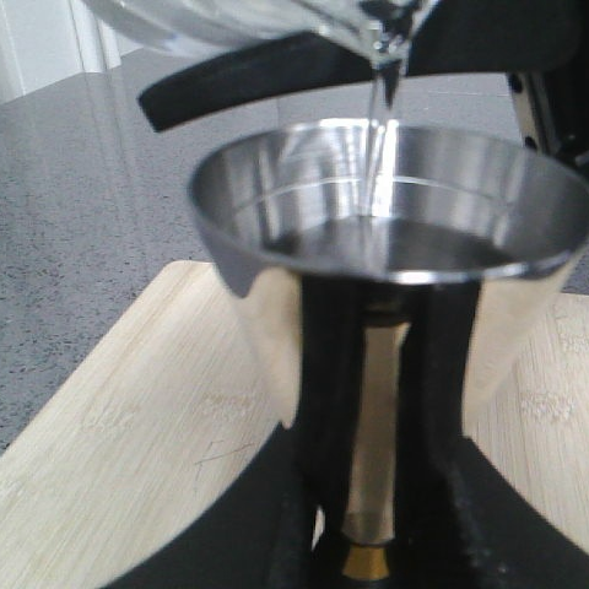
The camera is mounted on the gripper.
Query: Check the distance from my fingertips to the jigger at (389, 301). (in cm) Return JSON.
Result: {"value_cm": 6.7}
